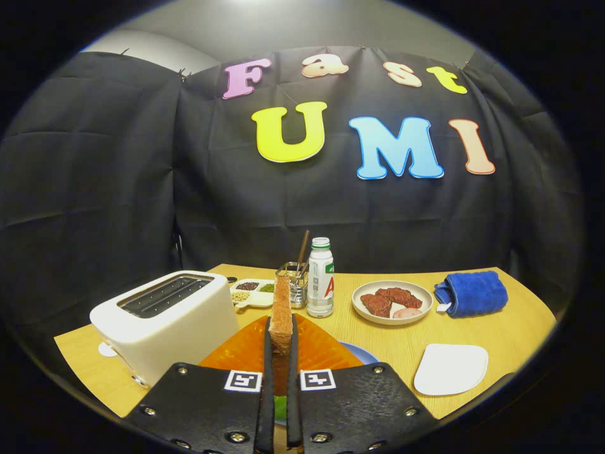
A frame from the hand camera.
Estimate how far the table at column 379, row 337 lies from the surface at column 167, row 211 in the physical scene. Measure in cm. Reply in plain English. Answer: 99.9 cm or so.
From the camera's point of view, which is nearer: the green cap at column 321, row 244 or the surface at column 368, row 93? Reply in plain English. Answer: The green cap at column 321, row 244 is nearer.
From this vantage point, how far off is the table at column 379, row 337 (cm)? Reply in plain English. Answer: Looks like 34.1 cm.
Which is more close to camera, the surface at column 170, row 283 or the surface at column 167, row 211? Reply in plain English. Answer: I'd say the surface at column 170, row 283.
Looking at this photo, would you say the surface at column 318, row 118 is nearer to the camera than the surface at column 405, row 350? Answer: no
